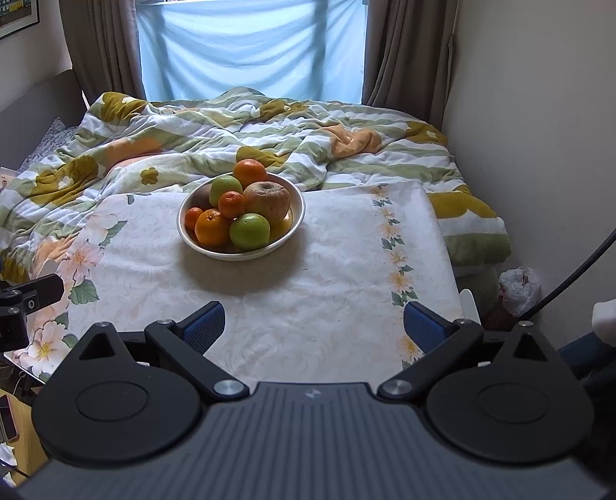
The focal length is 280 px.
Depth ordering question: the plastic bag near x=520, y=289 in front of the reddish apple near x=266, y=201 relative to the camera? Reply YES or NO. NO.
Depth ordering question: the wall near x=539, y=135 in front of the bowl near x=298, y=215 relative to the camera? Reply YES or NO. NO.
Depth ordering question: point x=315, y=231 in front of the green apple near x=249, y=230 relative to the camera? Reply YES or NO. NO.
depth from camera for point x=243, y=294 35.8 centimeters.
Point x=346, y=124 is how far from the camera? 114.5 centimeters.
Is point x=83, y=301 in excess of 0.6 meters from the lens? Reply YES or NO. NO.
